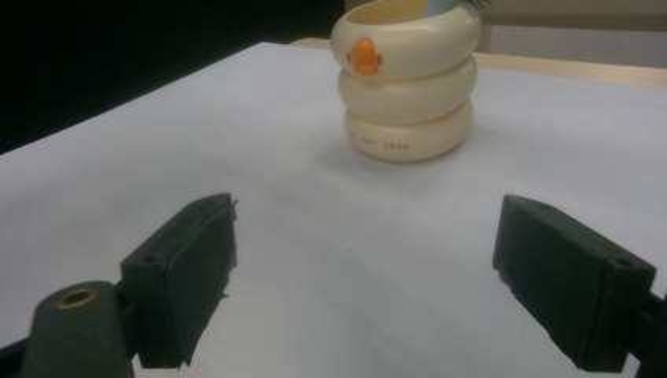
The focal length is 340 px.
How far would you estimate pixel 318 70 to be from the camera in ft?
1.521

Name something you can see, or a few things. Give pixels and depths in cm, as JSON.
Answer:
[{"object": "cup", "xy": [408, 87], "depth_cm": 22.9}]

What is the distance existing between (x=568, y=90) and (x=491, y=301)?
9.93 inches

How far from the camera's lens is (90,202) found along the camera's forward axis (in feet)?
0.968

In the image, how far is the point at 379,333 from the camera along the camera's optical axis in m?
0.165

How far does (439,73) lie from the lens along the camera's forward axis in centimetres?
22.7

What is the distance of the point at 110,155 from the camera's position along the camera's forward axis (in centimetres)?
35.9

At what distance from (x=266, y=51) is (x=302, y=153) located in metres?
0.344

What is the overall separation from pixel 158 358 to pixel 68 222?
0.277 metres

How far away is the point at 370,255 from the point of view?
0.662 ft

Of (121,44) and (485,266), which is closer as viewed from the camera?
(485,266)

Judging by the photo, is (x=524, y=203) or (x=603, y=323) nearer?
(x=603, y=323)

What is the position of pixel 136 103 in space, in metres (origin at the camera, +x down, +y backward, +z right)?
(-0.118, -0.470, -0.272)

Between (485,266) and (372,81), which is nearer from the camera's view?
(485,266)

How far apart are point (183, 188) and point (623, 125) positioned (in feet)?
1.171

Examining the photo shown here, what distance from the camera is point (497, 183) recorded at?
23.4 centimetres

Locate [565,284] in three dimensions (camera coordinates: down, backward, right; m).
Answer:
(0.021, -0.074, 0.051)

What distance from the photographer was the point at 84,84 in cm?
57.6
